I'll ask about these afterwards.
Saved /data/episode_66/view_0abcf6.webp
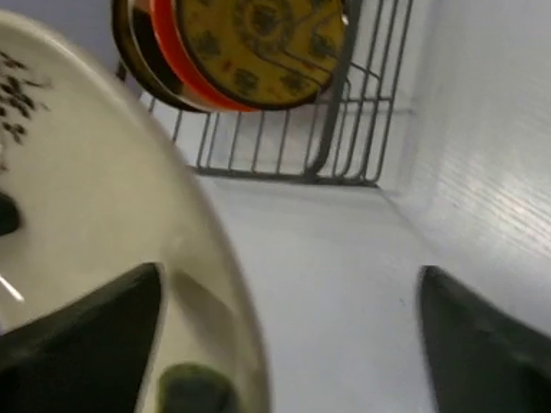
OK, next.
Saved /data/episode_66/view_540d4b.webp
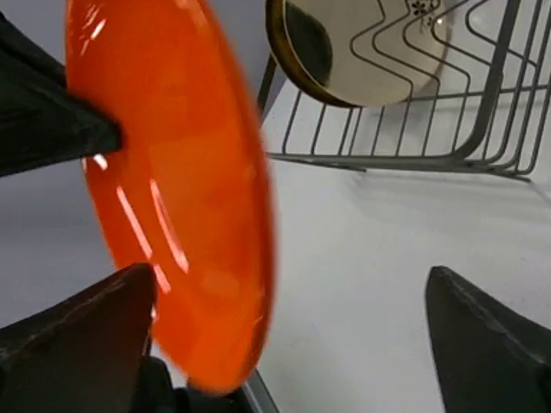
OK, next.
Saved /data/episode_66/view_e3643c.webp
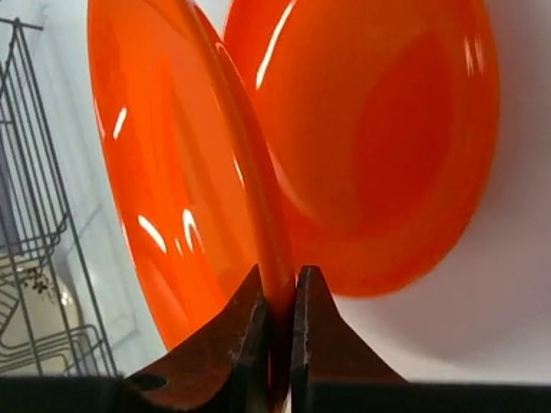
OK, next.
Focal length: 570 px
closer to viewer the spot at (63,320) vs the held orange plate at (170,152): The held orange plate at (170,152)
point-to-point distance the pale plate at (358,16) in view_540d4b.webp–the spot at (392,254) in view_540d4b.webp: 8.1 inches
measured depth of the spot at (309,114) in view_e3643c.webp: 9.5 inches
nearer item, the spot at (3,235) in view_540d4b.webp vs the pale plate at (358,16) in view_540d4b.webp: The pale plate at (358,16) in view_540d4b.webp
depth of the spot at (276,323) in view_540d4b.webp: 23.2 inches
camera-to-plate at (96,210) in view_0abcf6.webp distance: 7.0 inches
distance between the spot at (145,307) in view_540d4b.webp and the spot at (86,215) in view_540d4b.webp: 25.6 inches
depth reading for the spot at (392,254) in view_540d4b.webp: 19.0 inches
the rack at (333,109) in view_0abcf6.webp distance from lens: 17.6 inches
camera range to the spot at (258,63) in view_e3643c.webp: 10.1 inches
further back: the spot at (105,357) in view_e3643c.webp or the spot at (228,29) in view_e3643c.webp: The spot at (105,357) in view_e3643c.webp
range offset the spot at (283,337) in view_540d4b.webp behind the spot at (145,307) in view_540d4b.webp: 16.9 inches
